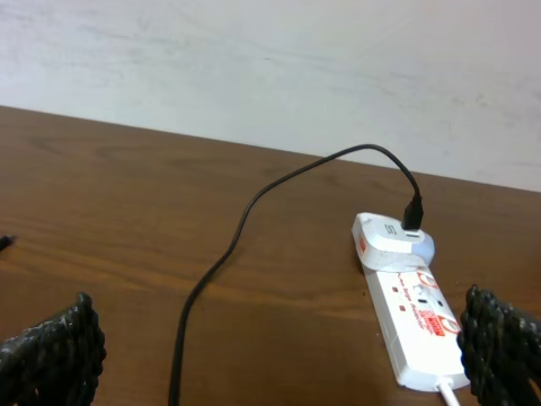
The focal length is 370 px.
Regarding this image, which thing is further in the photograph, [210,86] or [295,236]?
[210,86]

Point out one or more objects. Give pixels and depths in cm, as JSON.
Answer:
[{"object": "white wall", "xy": [277, 68], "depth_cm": 55.2}, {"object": "socket", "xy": [419, 321], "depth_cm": 29.3}]

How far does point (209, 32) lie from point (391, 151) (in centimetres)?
34.8

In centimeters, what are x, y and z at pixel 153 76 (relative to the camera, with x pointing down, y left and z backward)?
(-19.5, 17.9, -56.2)

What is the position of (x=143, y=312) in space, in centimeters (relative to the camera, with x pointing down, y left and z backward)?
(8.9, 10.2, -29.6)

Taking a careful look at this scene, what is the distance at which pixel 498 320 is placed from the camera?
0.258 ft

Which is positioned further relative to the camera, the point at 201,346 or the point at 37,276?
the point at 37,276

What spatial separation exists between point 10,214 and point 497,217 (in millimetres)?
610

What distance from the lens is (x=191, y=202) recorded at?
0.442 m

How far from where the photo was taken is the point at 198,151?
560 millimetres

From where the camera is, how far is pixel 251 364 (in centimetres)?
27.0

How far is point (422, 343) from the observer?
276mm

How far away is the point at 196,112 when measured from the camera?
1.931ft

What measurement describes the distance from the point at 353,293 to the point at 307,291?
45mm

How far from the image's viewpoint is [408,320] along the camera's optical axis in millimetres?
293

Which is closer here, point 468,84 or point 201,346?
point 201,346

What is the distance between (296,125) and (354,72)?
11.9cm

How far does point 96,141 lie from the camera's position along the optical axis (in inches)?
21.31
